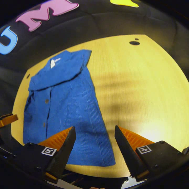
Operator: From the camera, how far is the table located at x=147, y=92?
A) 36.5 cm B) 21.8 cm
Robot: B
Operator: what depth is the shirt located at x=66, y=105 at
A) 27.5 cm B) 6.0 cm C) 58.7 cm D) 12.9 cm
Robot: A
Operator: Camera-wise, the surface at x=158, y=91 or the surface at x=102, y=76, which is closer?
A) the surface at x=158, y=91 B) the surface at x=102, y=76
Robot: A
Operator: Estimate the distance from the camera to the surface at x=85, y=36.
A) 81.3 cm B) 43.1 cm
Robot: B
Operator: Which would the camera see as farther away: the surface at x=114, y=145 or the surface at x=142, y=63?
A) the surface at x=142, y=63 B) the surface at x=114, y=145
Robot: A
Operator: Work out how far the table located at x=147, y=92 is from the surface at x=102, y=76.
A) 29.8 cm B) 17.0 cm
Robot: B
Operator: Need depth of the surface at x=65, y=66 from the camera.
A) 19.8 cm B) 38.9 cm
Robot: B
